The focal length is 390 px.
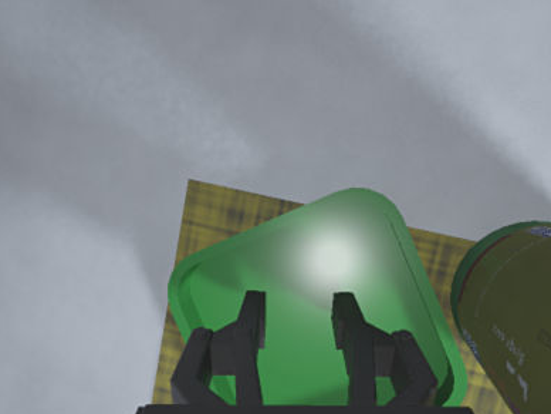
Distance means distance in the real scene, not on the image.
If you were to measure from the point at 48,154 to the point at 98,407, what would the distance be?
13.7 cm

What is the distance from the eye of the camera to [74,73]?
201 mm

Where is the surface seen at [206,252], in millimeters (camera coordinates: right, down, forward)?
(-30, 21, 172)

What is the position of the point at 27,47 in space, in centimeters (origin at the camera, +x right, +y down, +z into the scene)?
(-12.5, -8.0, 20.7)

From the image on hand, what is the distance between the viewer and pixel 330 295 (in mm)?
174

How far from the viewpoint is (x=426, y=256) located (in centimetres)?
16.6

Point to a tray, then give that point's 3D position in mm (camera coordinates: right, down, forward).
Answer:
(306, 290), at (15, 39, 176)

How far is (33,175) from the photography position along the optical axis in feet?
0.69

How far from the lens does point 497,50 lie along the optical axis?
157 mm

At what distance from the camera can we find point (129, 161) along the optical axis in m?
0.20

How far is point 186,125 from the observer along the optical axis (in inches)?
7.46

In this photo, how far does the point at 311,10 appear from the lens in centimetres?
17.4
